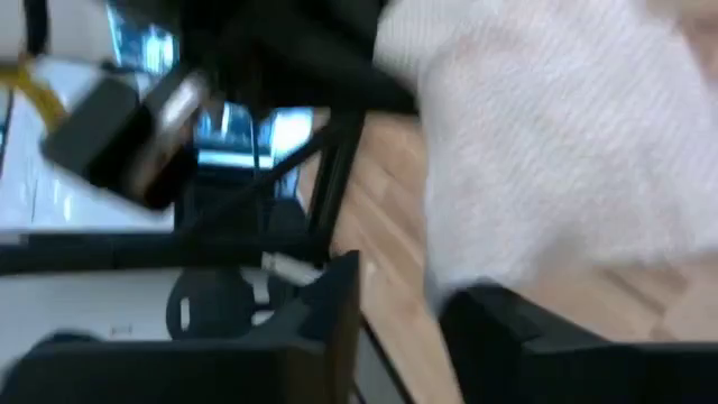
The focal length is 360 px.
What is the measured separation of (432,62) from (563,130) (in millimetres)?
46

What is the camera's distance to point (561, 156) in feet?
0.340

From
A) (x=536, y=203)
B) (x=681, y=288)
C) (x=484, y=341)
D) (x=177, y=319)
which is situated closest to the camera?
(x=484, y=341)

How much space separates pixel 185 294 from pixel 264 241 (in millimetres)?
974

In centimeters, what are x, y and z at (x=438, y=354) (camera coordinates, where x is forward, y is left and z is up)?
(37.0, -7.4, -15.4)

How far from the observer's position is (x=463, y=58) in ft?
0.376

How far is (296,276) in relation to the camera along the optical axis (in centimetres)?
54.9

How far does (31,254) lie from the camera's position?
423 millimetres

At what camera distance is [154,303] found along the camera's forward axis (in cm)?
229.8

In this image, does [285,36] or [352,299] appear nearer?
[352,299]

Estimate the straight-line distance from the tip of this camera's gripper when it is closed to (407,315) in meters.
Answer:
0.327

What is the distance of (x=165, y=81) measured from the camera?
0.416ft

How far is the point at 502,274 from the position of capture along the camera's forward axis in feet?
0.309

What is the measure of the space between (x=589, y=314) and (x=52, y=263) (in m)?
0.564

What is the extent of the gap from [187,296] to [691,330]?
4.692ft

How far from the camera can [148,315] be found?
222.9 cm

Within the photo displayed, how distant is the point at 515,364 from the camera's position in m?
0.062

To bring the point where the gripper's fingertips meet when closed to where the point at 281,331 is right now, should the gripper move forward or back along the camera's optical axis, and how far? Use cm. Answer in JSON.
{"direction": "back", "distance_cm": 4.9}

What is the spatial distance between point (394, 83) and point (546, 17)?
5.2 centimetres

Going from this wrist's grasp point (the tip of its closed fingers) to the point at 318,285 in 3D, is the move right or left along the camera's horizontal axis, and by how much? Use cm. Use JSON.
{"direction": "left", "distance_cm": 2.1}

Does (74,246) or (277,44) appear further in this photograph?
(74,246)

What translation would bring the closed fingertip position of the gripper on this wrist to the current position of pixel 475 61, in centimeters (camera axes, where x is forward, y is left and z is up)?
(0.4, -2.4, 6.3)

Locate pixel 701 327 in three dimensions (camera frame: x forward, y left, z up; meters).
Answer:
(0.193, -0.180, -0.066)

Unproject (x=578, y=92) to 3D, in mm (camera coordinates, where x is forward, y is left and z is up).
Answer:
(107, -63, 33)

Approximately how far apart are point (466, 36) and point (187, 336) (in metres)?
1.364

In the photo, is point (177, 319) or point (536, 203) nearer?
point (536, 203)

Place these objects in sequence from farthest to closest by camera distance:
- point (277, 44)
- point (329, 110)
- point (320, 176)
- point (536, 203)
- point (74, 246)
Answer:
point (320, 176)
point (74, 246)
point (329, 110)
point (277, 44)
point (536, 203)
